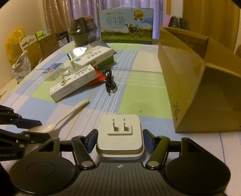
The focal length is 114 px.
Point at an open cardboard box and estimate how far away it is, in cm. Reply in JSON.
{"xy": [196, 75], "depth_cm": 11.0}
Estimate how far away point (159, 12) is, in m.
0.975
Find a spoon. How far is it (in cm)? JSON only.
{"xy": [70, 113], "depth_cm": 21.7}
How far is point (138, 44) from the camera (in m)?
0.509
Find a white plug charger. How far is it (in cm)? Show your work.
Pixel: (120, 135)
Edges: (98, 136), (143, 137)
Size in the image = sqrt((143 - 98)**2 + (137 - 136)**2) = 45 px
Real size ~ 5.0 cm
Distance = focal length * real size / size in the image = 114 * 5.0 / 45 = 12.7 cm
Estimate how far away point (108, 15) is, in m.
0.432
